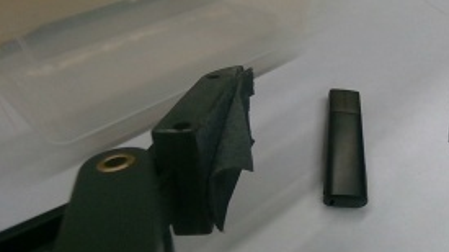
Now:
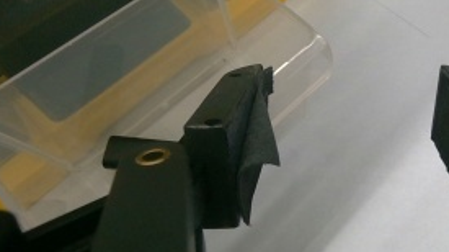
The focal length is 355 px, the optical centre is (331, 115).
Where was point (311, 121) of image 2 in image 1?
[308, 64]
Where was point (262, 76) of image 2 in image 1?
on the gripper
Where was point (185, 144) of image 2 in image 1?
on the gripper
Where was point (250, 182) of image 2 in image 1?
on the gripper
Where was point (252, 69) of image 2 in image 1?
on the gripper
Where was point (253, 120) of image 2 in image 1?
on the gripper
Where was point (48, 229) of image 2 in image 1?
on the gripper
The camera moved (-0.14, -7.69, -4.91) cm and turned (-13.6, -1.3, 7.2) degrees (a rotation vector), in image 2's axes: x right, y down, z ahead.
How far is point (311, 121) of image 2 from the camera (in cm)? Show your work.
Match in image 1: (308, 64)
Lens distortion: small
With the camera's turn undone = (308, 64) rotated by (13.6, 1.3, -7.2) degrees = (303, -23)
Parallax in y = -23 - 121 = -144 px
Pixels from centre = -23 - 115 = -138 px
Depth = (focal length · move down - pixels from centre · move ahead) / parallax = (355 · (-7.69) - (-138) · (-4.91)) / (-144) = (-2729.95 - 677.58) / (-144) = -3407.53 / (-144) = 23.7 cm
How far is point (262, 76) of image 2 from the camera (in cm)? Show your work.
Match in image 1: it moves with the camera, so can't triangulate
Estimated depth ≈ 11.3 cm
